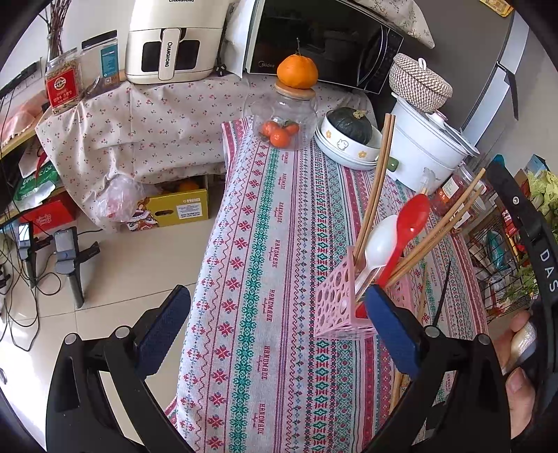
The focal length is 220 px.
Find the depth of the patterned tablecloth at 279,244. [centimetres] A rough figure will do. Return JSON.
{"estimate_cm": 30}
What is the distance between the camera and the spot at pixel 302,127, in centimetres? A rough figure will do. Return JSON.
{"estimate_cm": 46}
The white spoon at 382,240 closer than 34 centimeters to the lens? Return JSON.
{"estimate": true}
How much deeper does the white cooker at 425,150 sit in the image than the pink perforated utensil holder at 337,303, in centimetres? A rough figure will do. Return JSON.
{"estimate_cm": 17}
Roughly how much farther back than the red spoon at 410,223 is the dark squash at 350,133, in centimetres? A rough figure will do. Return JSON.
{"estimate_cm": 22}
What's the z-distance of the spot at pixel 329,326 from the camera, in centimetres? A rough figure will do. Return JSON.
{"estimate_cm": 20}
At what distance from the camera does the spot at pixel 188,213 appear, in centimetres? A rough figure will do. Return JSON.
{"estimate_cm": 60}
